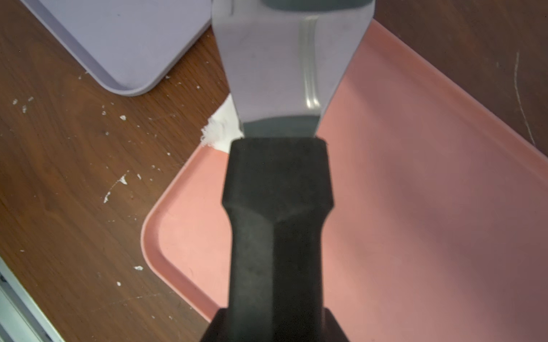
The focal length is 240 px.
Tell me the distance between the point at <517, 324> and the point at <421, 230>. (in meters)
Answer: ~0.112 meters
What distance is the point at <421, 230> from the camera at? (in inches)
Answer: ~8.8 inches
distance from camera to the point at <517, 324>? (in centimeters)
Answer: ~21.8 centimeters
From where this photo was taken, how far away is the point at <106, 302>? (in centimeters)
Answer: ~21.0 centimeters
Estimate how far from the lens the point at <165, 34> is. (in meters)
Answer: ~0.232 meters
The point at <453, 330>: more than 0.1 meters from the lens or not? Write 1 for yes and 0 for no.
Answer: 1
